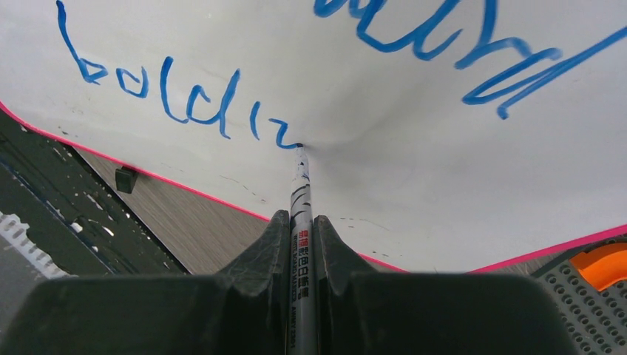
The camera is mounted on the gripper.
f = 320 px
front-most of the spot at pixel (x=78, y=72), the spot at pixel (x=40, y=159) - the spot at pixel (x=78, y=72)
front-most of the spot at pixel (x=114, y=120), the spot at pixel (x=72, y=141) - the spot at pixel (x=114, y=120)
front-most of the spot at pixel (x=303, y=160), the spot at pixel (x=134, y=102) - the spot at pixel (x=303, y=160)
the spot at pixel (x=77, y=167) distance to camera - 32.0 centimeters
